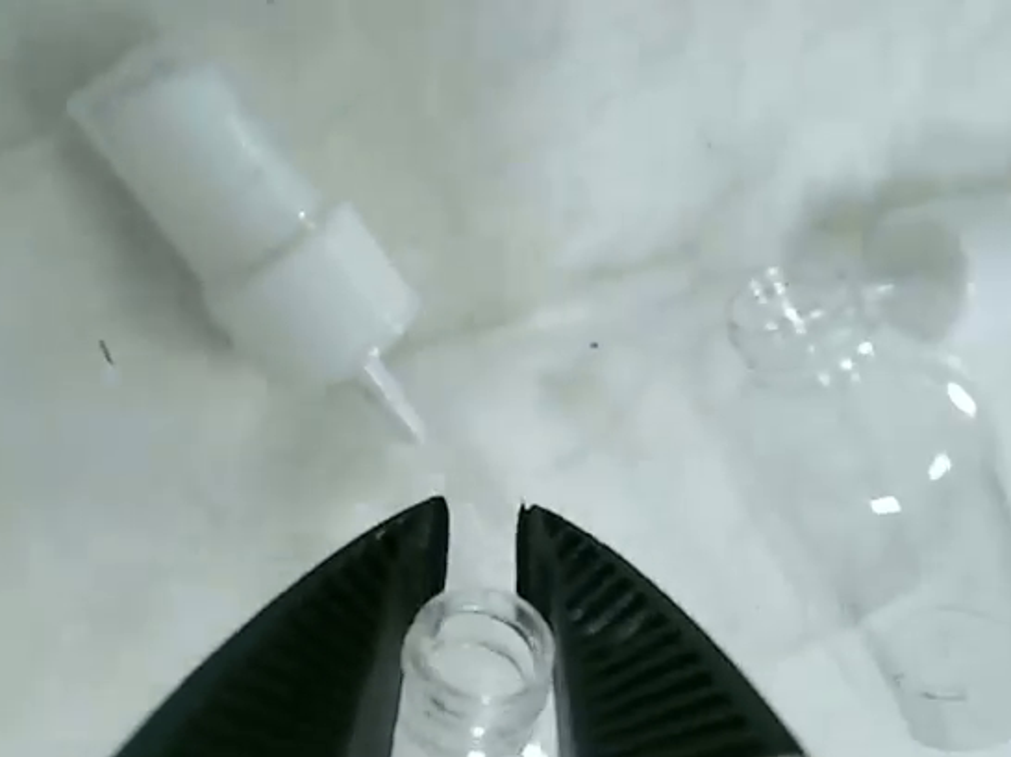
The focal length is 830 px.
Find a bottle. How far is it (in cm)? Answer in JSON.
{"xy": [867, 452], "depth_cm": 17.6}
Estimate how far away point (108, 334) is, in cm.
12.6
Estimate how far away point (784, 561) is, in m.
0.19
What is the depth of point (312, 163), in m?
0.12
